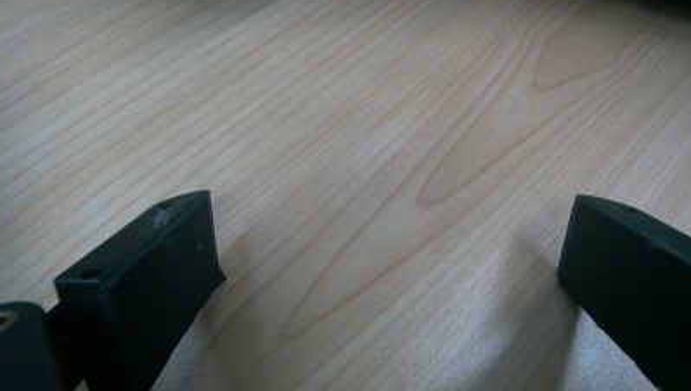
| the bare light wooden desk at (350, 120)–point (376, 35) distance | 4 centimeters |
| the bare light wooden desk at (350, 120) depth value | 12 centimeters |
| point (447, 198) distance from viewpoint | 11 centimeters |
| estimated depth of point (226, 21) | 14 centimeters |
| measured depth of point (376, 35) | 14 centimeters |
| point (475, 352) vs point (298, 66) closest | point (475, 352) |
